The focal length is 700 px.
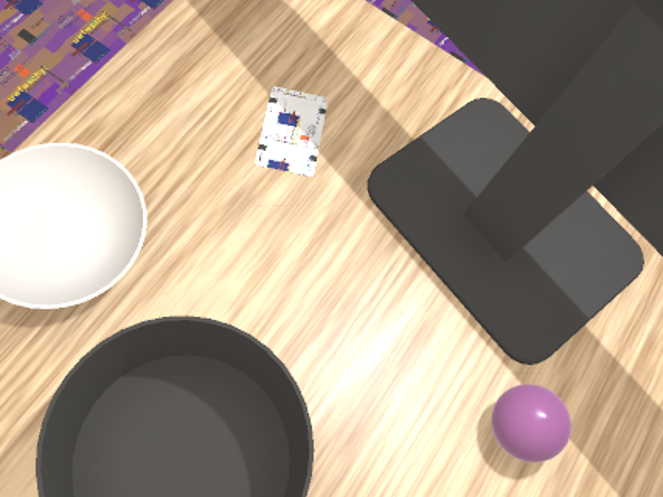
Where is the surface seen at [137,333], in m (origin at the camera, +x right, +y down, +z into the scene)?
(-0.130, 0.057, 0.464)

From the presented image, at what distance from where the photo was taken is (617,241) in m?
0.640

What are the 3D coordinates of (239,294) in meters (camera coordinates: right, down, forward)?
(-0.076, 0.038, 0.574)

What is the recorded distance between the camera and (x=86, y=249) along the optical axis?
56.2 cm

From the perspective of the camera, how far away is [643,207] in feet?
1.612

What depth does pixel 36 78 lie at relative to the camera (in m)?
1.577

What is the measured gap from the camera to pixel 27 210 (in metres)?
0.566

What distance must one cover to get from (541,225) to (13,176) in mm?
423

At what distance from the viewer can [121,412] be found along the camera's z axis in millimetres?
520

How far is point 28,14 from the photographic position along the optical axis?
1636mm

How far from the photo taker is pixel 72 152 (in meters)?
0.566

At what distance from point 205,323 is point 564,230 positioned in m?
0.344

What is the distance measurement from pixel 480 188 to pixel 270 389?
0.873 feet

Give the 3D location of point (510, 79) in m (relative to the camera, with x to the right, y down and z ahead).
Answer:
(0.131, -0.124, 0.521)

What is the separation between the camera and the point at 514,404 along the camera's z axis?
1.731 ft
